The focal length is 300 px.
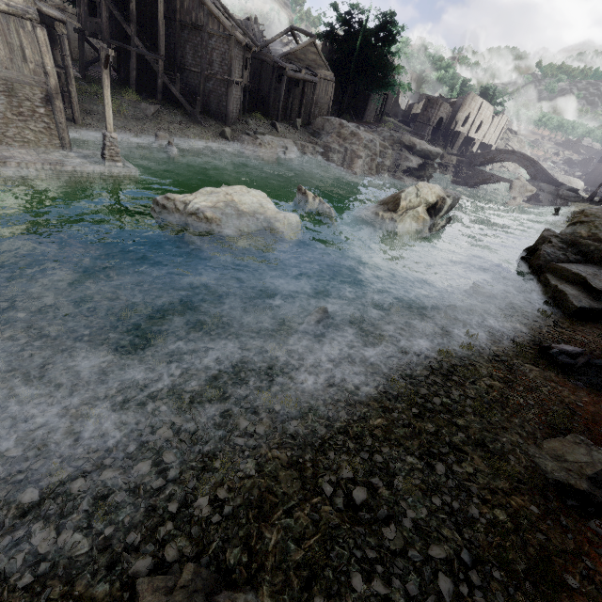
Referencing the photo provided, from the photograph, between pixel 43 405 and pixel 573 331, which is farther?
pixel 573 331

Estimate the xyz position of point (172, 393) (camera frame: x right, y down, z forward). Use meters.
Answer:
(-2.70, 1.95, 6.33)

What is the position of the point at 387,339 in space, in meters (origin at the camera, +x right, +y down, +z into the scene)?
(2.60, 1.15, 9.11)

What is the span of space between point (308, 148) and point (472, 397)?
3098 centimetres

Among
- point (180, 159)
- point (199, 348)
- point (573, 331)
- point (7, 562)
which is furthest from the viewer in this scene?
point (180, 159)

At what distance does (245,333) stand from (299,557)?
5.45m

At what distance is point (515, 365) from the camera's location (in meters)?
8.45

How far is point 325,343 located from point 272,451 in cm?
373

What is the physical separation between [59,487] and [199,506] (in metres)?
2.11

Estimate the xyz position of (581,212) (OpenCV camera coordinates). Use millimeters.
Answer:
(16004, -5066, 17156)

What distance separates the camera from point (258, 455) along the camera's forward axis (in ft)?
17.0

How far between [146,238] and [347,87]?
41.1 meters

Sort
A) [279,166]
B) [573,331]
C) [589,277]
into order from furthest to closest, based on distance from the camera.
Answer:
[279,166]
[589,277]
[573,331]

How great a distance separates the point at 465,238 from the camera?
22.0 meters

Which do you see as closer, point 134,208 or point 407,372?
point 407,372

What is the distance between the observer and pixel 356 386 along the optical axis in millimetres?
7059

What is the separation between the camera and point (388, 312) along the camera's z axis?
35.3ft

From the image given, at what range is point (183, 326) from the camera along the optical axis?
8469mm

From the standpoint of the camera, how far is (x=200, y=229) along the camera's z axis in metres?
12.5

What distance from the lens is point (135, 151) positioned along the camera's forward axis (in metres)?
19.8

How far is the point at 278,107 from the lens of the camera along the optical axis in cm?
3272

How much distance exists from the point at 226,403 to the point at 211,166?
20.1 m

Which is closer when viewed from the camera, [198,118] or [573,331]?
[573,331]
